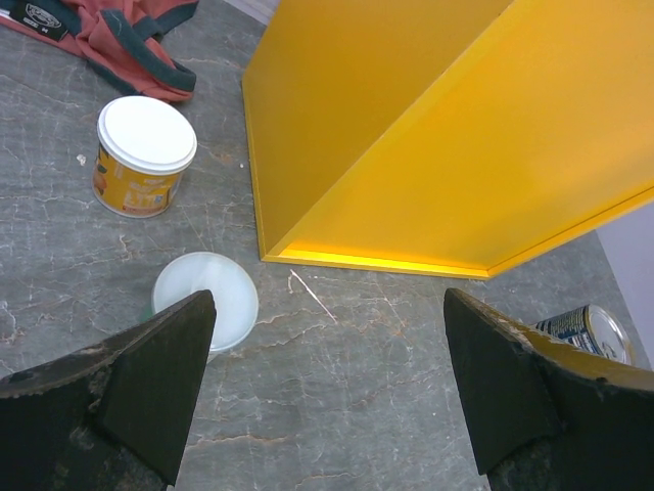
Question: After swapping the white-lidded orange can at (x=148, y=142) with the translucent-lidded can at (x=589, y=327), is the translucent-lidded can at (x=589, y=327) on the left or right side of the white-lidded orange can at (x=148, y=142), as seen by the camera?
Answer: left

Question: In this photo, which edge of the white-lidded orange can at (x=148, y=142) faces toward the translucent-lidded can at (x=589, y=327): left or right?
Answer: right

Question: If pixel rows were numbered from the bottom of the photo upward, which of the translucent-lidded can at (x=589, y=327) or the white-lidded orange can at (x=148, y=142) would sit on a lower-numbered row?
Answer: the translucent-lidded can

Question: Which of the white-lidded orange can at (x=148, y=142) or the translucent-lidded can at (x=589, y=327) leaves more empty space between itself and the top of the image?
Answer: the translucent-lidded can

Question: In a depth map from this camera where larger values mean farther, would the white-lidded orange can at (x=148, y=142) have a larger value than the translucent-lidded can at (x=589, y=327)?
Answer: no

